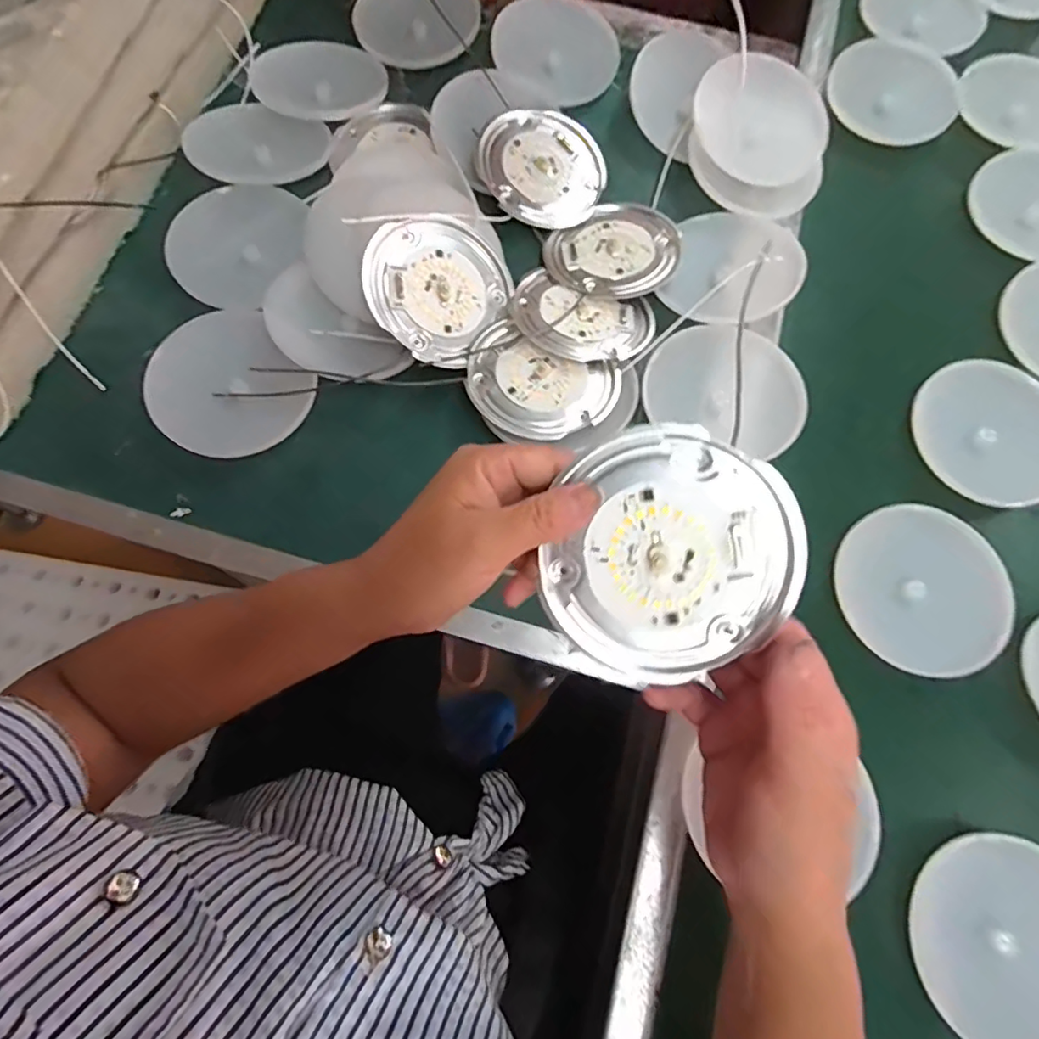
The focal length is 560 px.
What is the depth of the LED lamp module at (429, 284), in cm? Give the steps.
Edge pixels: (362, 286), (514, 286)
Physical size ~ 10.7 cm
Apparent size = 514 - 362 = 152 px
Distance from the camera = focal length * physical size / apparent size = 560 * 10.7 / 152 = 39.4 cm
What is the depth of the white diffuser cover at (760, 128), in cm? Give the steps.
Edge pixels: (693, 121), (829, 122)
Physical size ~ 11.0 cm
Apparent size = sqrt((829 - 693)**2 + (122 - 121)**2) = 136 px
Distance from the camera = focal length * physical size / apparent size = 560 * 11.0 / 136 = 45.3 cm
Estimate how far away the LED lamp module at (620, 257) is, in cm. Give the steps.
Edge pixels: (542, 251), (680, 251)
Physical size ~ 10.9 cm
Apparent size = 680 - 542 = 138 px
Distance from the camera = focal length * physical size / apparent size = 560 * 10.9 / 138 = 44.2 cm
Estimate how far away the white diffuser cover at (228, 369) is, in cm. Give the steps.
Edge pixels: (142, 384), (316, 384)
Physical size ~ 12.2 cm
Apparent size = 316 - 142 = 174 px
Distance from the camera = focal length * physical size / apparent size = 560 * 12.2 / 174 = 39.3 cm
